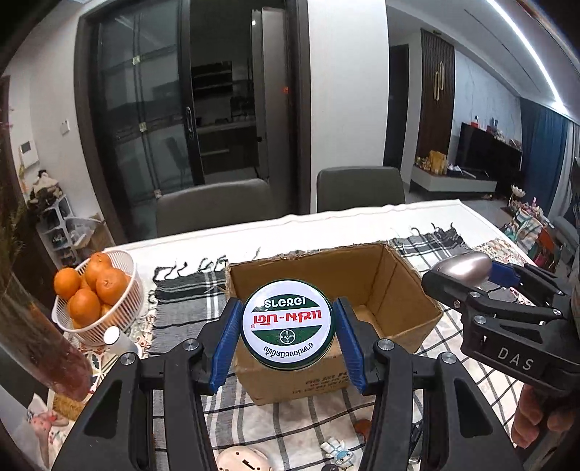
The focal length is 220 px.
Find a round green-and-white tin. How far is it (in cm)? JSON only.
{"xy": [289, 319], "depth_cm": 10.5}
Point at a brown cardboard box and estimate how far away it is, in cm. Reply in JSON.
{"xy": [381, 287], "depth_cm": 33.9}
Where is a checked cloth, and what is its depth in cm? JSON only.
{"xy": [289, 432], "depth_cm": 22.5}
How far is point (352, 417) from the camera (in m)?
0.236
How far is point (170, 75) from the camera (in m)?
0.934
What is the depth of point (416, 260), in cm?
49.2
